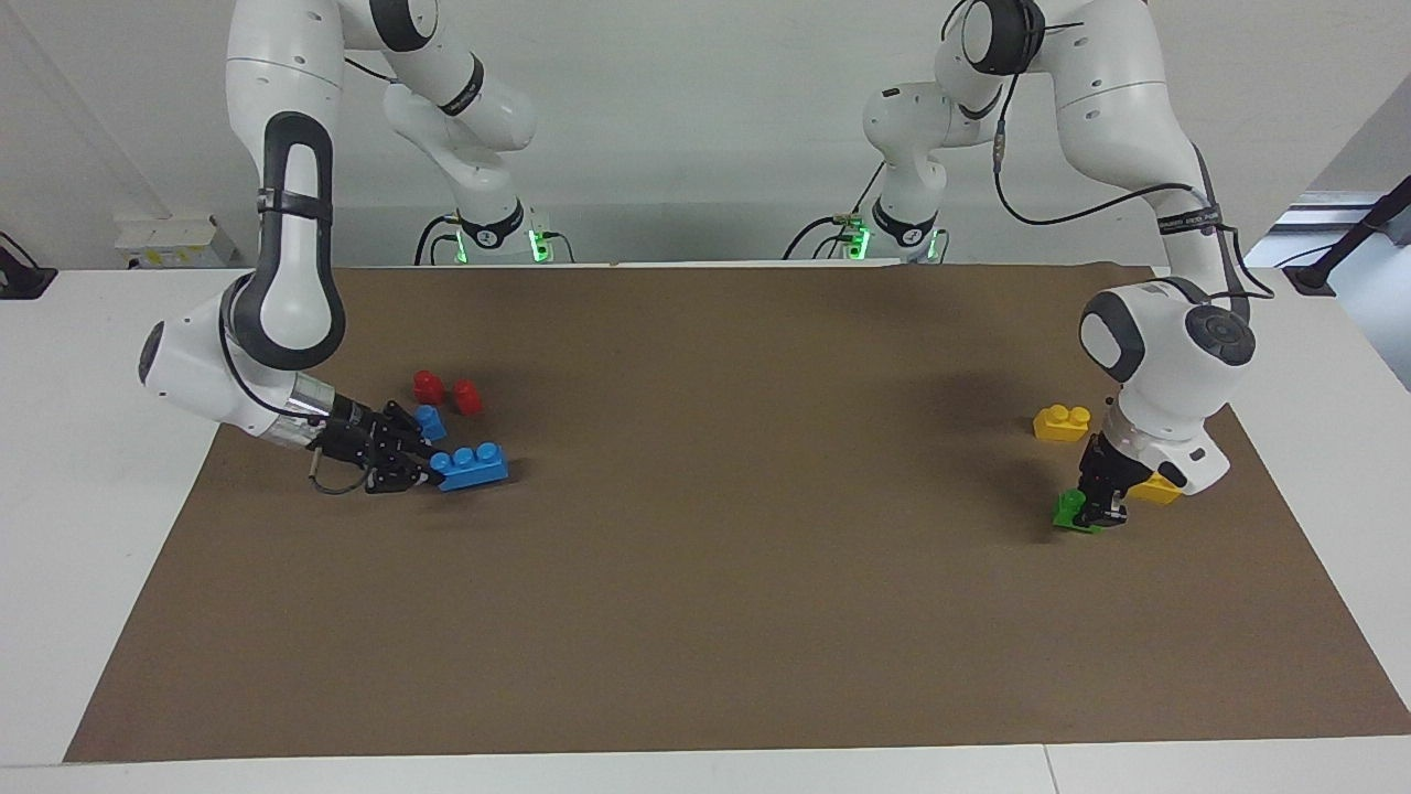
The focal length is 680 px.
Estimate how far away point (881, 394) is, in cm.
108.9
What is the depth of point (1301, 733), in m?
0.81
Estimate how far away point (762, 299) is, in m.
1.21
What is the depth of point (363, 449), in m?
0.82
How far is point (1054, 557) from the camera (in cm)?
92.6
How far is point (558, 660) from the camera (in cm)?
84.0
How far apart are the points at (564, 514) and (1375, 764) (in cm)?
103.3
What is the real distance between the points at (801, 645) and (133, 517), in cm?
92.9
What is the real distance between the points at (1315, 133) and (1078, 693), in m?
1.87
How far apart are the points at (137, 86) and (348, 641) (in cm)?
150.3
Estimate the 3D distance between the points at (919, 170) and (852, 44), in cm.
54.6
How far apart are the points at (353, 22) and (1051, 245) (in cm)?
197.3
